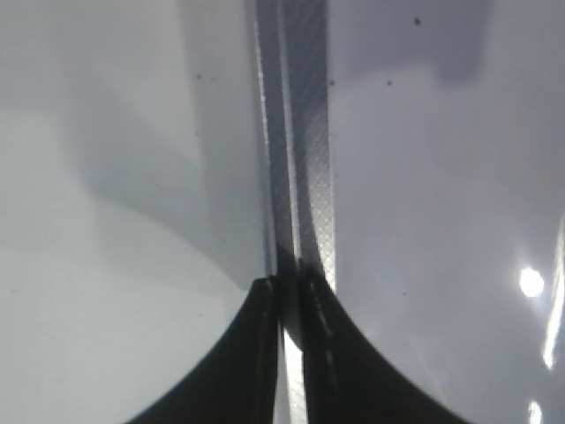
- Not the pixel distance, the real one: how far is the spot at pixel (310, 297) from the spot at pixel (228, 368)? Tell me briefly.
- Straight line: 1.3 in.
- Which is further into the scene, the spot at pixel (399, 393) or the spot at pixel (310, 297)? Tell me briefly.
- The spot at pixel (310, 297).
- Can you tell if the spot at pixel (245, 404) is more than 2 in away from the camera?
- Yep.
- Report the depth value at the spot at pixel (226, 409). Tell me briefly.
- Roughly 2.5 in from the viewpoint.
- How far off is the spot at pixel (229, 382) from whoever took this picture? Tell me briefly.
- The spot at pixel (229, 382) sits about 2.8 in away.
